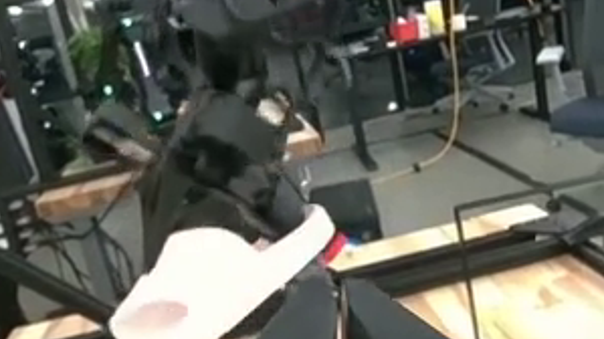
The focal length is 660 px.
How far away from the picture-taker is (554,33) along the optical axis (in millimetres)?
4626

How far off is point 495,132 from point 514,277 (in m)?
3.993

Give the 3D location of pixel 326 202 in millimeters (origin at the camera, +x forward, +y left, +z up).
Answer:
(2327, -84, -118)

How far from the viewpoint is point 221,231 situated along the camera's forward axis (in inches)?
18.63

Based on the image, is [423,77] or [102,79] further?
[423,77]

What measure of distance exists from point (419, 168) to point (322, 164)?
0.801 metres

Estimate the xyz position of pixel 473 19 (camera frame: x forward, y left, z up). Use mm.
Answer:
(4639, -1194, 1047)

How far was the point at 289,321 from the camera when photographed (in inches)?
3.33

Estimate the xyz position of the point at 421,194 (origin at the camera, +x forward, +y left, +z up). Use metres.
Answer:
(3.676, -0.660, -0.141)

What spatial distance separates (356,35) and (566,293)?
421.1 cm

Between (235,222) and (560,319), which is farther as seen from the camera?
(560,319)

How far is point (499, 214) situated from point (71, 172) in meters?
1.367

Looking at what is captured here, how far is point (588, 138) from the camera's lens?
283.1 cm

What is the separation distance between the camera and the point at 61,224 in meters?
1.814

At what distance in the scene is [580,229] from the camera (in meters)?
0.770

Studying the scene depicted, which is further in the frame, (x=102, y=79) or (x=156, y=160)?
(x=102, y=79)

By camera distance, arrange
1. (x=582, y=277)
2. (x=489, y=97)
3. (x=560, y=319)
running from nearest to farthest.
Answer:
(x=560, y=319)
(x=582, y=277)
(x=489, y=97)

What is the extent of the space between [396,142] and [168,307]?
4.494 metres

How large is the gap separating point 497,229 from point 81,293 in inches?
21.08

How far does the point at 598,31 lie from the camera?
9.944 ft

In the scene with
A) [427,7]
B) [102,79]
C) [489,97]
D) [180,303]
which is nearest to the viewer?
[180,303]

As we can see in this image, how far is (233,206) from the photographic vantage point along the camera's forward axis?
0.487 metres

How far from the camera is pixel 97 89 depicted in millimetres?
2463
